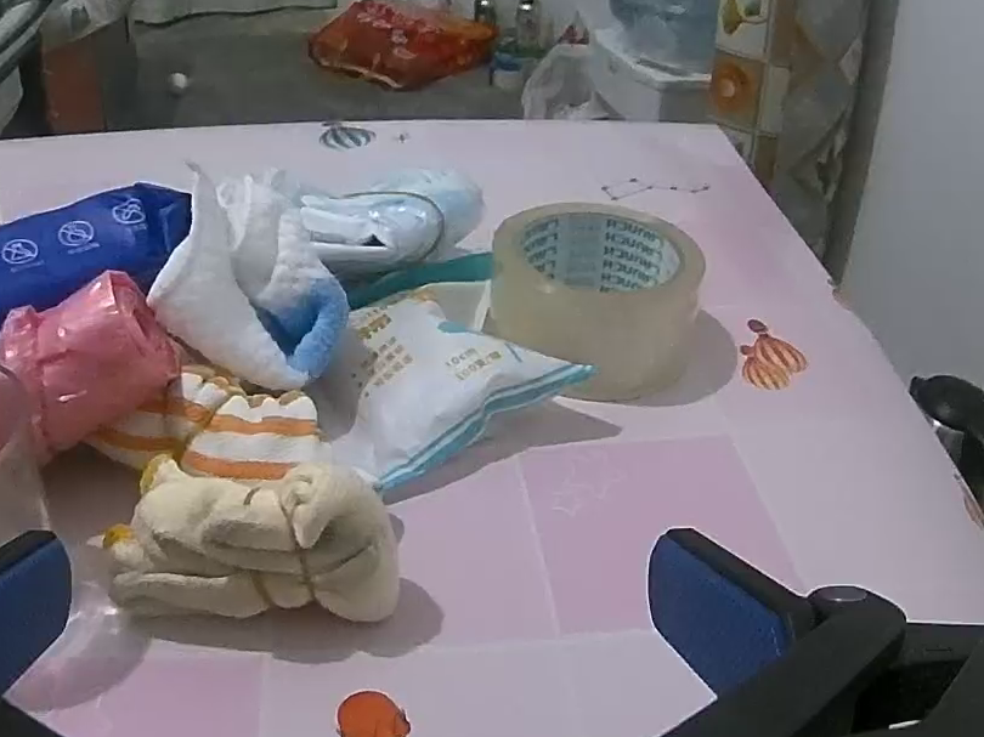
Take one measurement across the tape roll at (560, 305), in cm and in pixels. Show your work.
Real size ≈ 9.2 cm
Opposite edges: (493, 283), (694, 319)
Size in pixels = sqrt((694 - 493)^2 + (319 - 283)^2) = 204 px
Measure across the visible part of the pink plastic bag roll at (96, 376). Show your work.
Real size ≈ 4.6 cm
Opposite edges: (60, 304), (117, 417)
Size in pixels = sqrt((117 - 60)^2 + (417 - 304)^2) = 127 px
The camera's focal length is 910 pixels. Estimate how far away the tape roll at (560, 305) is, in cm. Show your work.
Distance = focal length * real size / size in pixels = 910 * 9.2 / 204 = 41.0 cm
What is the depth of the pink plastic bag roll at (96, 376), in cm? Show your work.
Distance = focal length * real size / size in pixels = 910 * 4.6 / 127 = 33.0 cm
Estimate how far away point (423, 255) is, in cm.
42.6
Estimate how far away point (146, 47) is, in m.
2.585
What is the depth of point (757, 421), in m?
0.372
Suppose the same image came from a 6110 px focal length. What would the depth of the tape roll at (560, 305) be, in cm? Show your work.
Distance = focal length * real size / size in pixels = 6110 * 9.2 / 204 = 275.5 cm
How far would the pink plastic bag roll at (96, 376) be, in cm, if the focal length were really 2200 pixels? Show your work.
Distance = focal length * real size / size in pixels = 2200 * 4.6 / 127 = 79.7 cm
